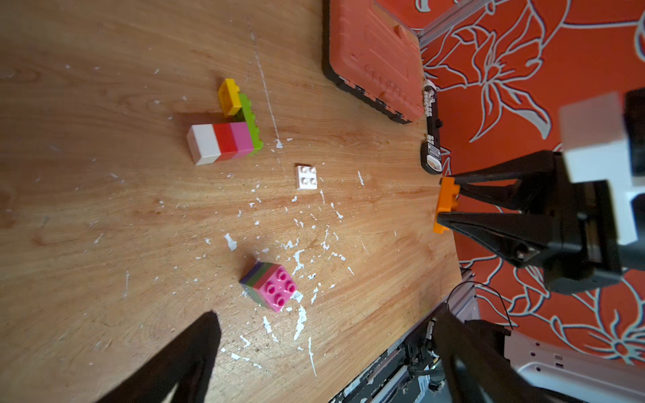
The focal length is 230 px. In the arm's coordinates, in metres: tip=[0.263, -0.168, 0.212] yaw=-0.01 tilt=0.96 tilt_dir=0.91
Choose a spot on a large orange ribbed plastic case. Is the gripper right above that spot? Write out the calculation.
Large orange ribbed plastic case: pixel (373, 66)
Spot straight below the gripper: (205, 281)
Offset right in the picture ≈ 0.220 m
Offset up in the picture ≈ 0.334 m
Picture right, in the arm's axes = (cos(yaw), sin(yaw)) = (cos(-0.01), sin(-0.01)) = (1.000, -0.010)
Picture up, in the arm's axes = (-sin(yaw), cos(yaw)) = (0.010, 1.000)
Move = offset right * picture right + offset up * picture up = 0.220 * (1.000, -0.010) + 0.334 * (0.010, 1.000) = (0.223, 0.332) m
Goal = tip + move = (0.263, -0.168) + (0.223, 0.332) = (0.486, 0.164) m
Distance to move = sqrt(0.223^2 + 0.332^2) = 0.400 m
Lined up (within 0.02 m)? 0.400 >= 0.02, so no
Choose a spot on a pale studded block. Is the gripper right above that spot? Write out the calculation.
Pale studded block: pixel (202, 140)
Spot straight below the gripper: (205, 281)
Offset right in the picture ≈ -0.026 m
Offset up in the picture ≈ 0.132 m
Picture right, in the arm's axes = (cos(yaw), sin(yaw)) = (cos(-0.01), sin(-0.01)) = (1.000, -0.010)
Picture up, in the arm's axes = (-sin(yaw), cos(yaw)) = (0.010, 1.000)
Move = offset right * picture right + offset up * picture up = -0.026 * (1.000, -0.010) + 0.132 * (0.010, 1.000) = (-0.025, 0.132) m
Goal = tip + move = (0.263, -0.168) + (-0.025, 0.132) = (0.238, -0.036) m
Distance to move = sqrt((-0.025)^2 + 0.132^2) = 0.134 m
Lined up (within 0.02 m)? 0.134 >= 0.02, so no
